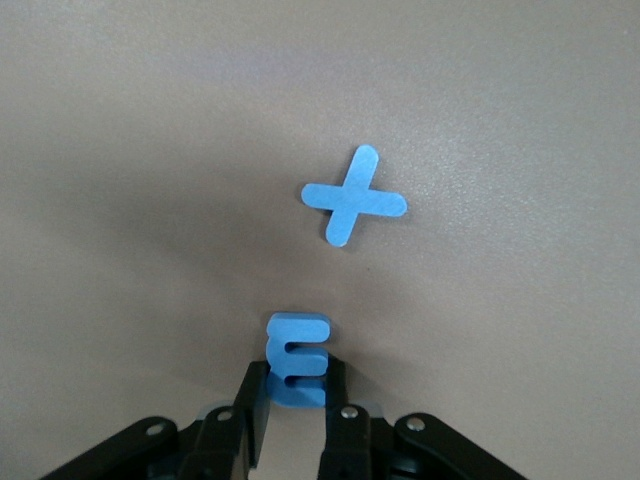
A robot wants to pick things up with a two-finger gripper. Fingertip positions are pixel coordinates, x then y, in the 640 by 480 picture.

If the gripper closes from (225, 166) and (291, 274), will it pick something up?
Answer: No

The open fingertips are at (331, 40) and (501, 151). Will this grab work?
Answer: No

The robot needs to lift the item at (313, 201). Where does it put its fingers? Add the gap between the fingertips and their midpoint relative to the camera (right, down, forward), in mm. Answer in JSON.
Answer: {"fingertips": [[292, 237], [414, 159]], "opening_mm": 53, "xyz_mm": [11, -16, 142]}

